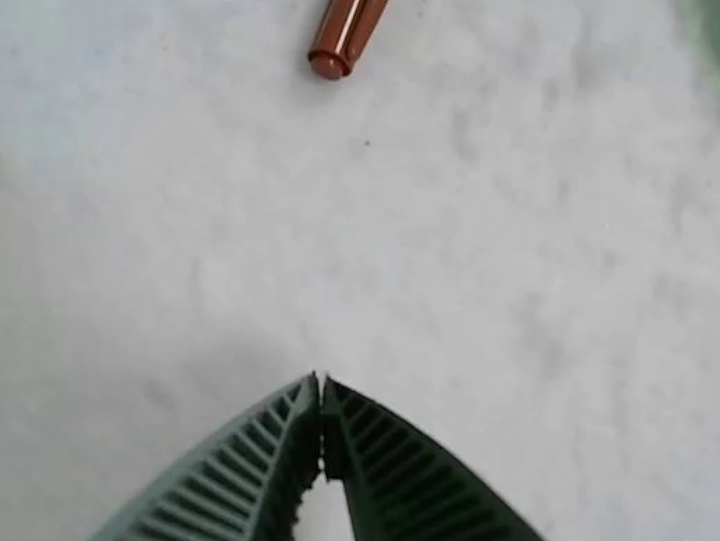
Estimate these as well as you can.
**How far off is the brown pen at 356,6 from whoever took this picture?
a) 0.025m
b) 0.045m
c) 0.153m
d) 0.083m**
c

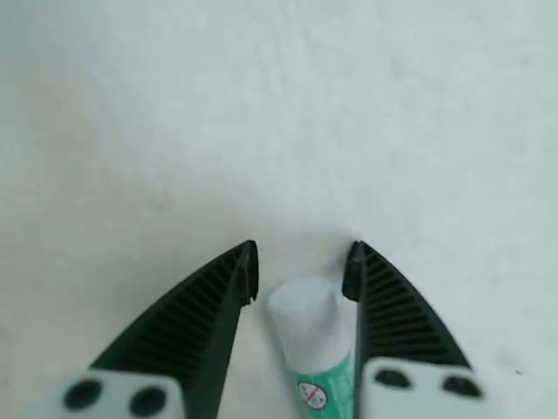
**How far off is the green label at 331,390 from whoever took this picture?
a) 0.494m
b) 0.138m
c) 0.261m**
b

